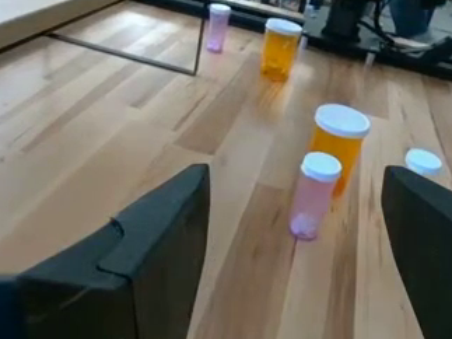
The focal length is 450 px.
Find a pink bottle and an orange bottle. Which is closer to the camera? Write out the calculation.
Pink bottle: at (314, 194), depth ≈ 31.2 cm
Orange bottle: at (339, 144), depth ≈ 34.4 cm
Depths: 31.2 < 34.4
Answer: pink bottle
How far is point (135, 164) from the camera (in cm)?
37.3
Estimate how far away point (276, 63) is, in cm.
57.9
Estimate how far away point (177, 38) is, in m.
0.647
